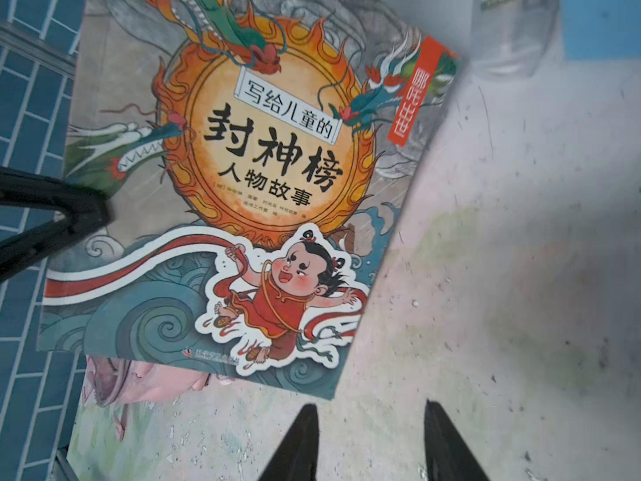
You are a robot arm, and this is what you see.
- Of point (448, 122) and point (299, 44), which is a longer way from the camera?
- point (448, 122)
- Say the depth of point (21, 238). I need it in millimeters. No need to be exact.
- around 142 millimeters
- i need the depth for point (255, 286)
I need it in millimeters. No need to be exact.
- around 181 millimeters
- Okay, point (113, 126) versus point (414, 395): which one's closer to the camera?
- point (113, 126)
- need distance point (299, 44) to point (206, 9)
I need it in millimeters. No need to be exact.
- around 40 millimeters
- I'd like the distance from the camera to point (206, 9). I need it in millimeters. No need to be exact.
- around 139 millimeters
- Estimate the distance that separates point (21, 238) and point (113, 126). I need it in millimeters. No need to be exact.
- around 56 millimeters
